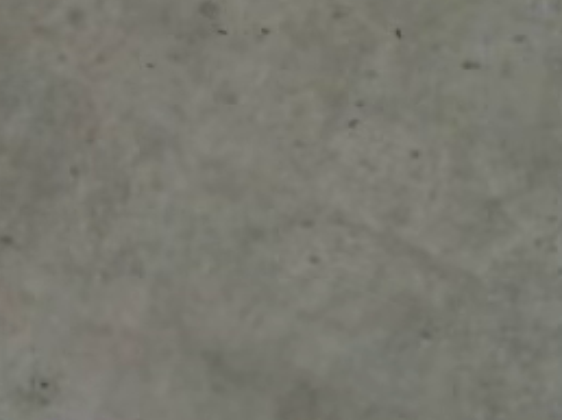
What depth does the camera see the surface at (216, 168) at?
Around 66.7cm
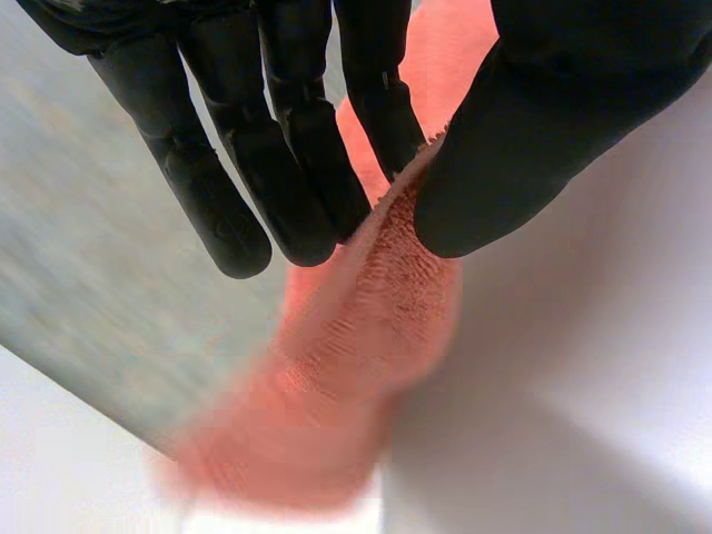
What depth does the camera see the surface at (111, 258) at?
Around 58.4cm
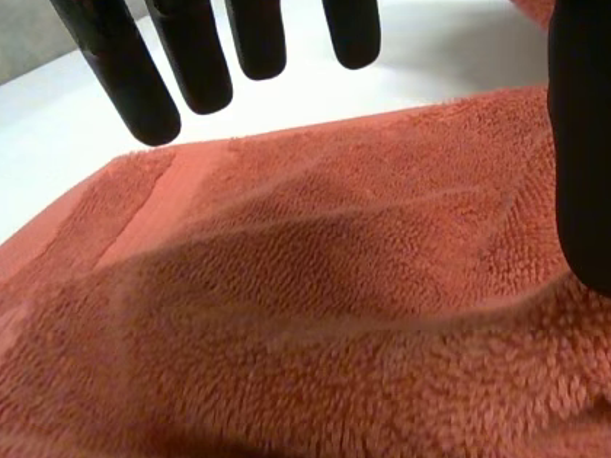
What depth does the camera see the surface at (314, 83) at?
Around 36.1cm
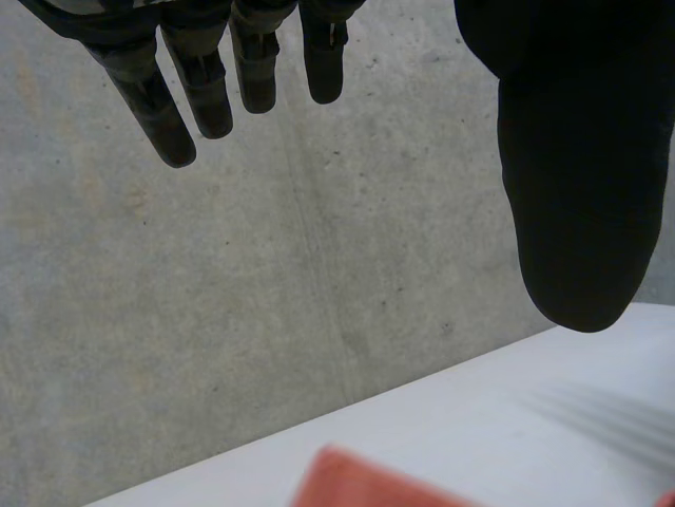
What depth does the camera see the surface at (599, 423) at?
Around 48.9cm
